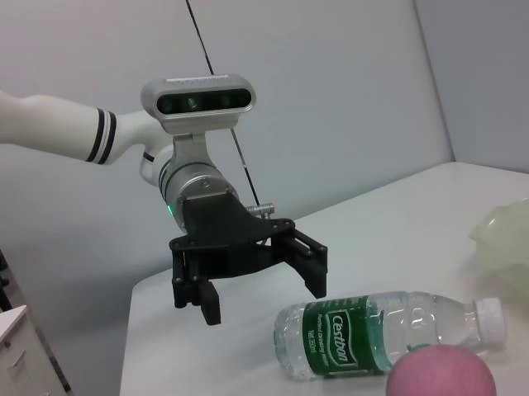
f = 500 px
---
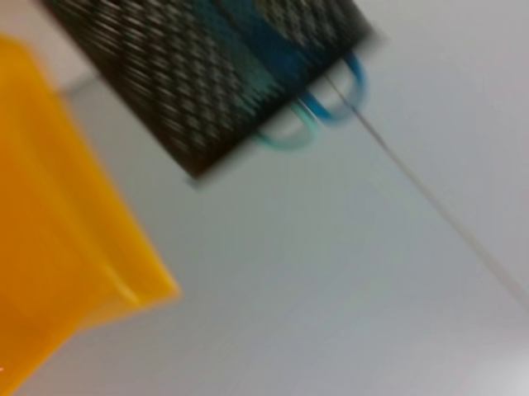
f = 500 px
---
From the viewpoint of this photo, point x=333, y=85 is 477 millimeters away.
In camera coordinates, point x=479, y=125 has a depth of 549 millimeters.
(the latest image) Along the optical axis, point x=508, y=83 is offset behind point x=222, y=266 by 213 millimeters.
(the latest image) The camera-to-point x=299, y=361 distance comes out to 392 millimeters.
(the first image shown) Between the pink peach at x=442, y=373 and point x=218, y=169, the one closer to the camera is the pink peach at x=442, y=373.
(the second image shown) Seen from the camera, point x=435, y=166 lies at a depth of 504 millimeters.
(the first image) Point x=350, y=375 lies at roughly 419 millimeters from the camera.
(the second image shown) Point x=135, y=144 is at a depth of 375 millimeters.
